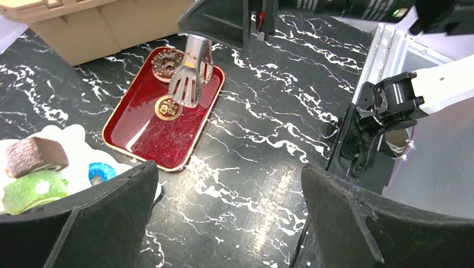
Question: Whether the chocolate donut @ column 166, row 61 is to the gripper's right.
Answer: No.

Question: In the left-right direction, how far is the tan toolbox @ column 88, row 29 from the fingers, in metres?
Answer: Roughly 0.254 metres to the left.

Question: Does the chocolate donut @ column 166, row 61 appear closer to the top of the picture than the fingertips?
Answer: Yes.

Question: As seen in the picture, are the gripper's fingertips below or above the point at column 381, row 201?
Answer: The gripper's fingertips appear above the point at column 381, row 201 in the picture.

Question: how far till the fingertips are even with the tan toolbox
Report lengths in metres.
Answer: Roughly 0.335 metres ahead of the tips.

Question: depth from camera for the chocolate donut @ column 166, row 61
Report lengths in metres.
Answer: 0.501 metres, roughly.

